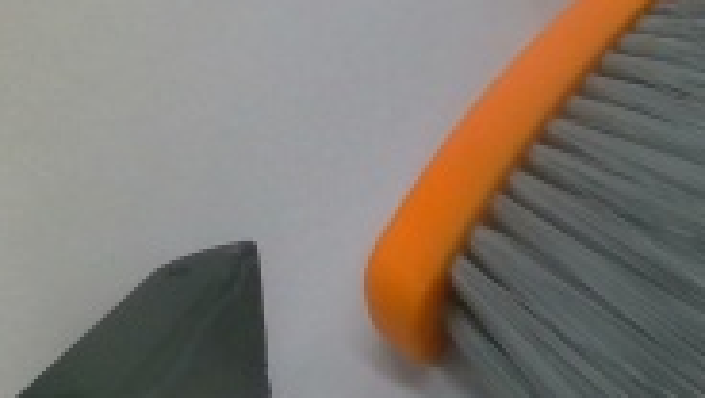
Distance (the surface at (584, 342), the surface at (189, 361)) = 7.4 centimeters
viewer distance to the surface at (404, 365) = 15.2 centimeters
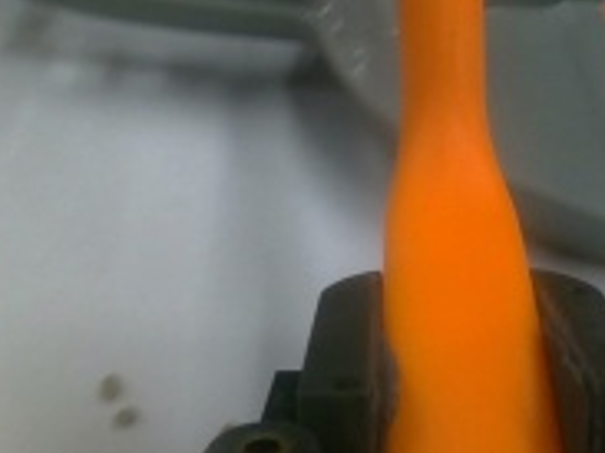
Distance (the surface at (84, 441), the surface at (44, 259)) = 6.0 centimeters
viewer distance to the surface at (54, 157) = 23.8 centimeters
